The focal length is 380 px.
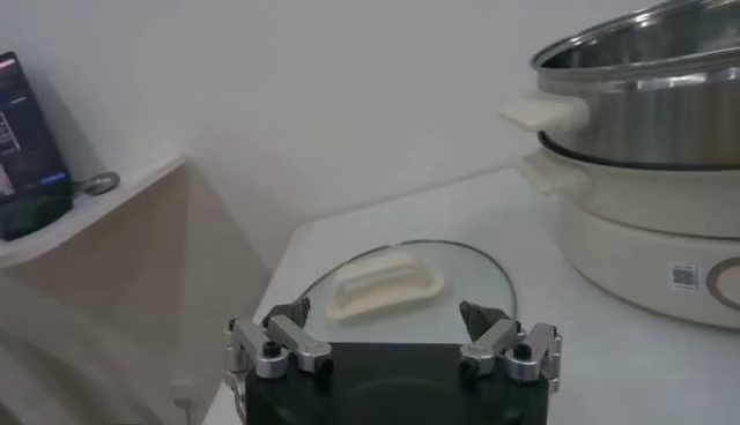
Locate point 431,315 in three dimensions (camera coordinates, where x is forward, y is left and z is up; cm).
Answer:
(41.6, -6.5, -11.1)

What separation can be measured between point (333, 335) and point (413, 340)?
9.5 cm

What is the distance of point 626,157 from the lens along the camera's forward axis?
27.3cm

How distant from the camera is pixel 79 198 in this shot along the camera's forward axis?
23.59 inches

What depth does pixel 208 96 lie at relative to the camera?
2.235 feet

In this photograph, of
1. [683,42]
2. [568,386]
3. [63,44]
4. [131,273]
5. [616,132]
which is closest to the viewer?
[616,132]

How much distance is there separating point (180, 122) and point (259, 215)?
0.740 ft

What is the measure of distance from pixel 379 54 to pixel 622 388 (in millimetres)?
555

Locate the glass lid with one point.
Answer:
(464, 277)

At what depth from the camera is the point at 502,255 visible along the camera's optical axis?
47.4 centimetres

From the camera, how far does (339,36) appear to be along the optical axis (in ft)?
2.044

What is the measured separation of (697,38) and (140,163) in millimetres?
878

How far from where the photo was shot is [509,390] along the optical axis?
0.436ft

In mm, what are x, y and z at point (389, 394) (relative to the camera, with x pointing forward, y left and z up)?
(130, -6, -62)

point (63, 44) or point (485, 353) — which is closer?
point (485, 353)

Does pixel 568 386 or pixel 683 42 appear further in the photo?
pixel 683 42

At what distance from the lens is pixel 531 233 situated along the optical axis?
0.492m

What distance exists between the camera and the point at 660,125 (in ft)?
0.801
